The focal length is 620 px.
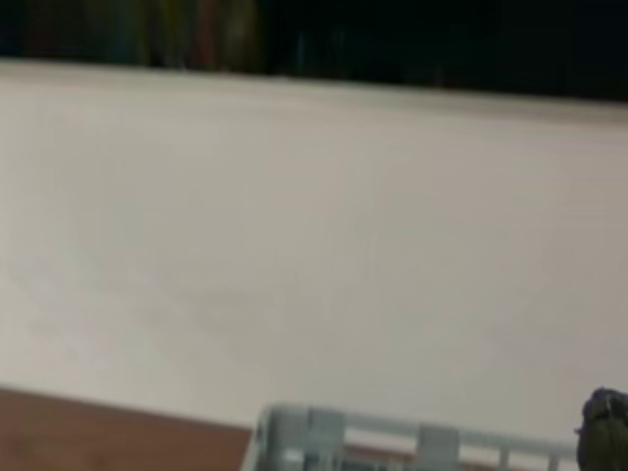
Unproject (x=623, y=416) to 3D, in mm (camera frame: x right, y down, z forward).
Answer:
(42, 25, 89)

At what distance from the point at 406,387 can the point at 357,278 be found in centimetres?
12.8

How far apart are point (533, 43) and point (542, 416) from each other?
379mm

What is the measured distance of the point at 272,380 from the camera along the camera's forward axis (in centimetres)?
68.0

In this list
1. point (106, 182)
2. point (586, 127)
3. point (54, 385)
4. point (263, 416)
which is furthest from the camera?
point (54, 385)

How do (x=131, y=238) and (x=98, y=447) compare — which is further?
(x=131, y=238)

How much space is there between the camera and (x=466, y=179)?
62.6cm

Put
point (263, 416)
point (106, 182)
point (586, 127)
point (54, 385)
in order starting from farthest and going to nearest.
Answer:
point (54, 385) > point (106, 182) > point (586, 127) > point (263, 416)

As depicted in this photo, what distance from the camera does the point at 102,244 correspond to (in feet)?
2.195

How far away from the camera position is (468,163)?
0.623 m

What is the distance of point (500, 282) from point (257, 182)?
10.43 inches

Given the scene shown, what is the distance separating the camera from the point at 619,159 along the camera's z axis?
2.007 feet

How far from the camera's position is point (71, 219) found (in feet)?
2.189

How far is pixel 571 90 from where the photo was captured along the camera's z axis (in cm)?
64.0

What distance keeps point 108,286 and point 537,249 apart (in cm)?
45.2

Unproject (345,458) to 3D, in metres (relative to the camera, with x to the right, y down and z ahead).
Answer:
(0.026, 0.191, 0.542)

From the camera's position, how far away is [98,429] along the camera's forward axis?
2.123 feet

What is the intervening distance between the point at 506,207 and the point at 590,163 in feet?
0.285

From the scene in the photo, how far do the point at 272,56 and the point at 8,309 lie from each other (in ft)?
1.367

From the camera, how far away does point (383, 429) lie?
534 mm

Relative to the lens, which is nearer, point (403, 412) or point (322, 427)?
point (322, 427)

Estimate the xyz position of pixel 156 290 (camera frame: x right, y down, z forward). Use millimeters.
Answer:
(-175, 60, 673)

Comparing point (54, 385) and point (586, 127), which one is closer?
point (586, 127)
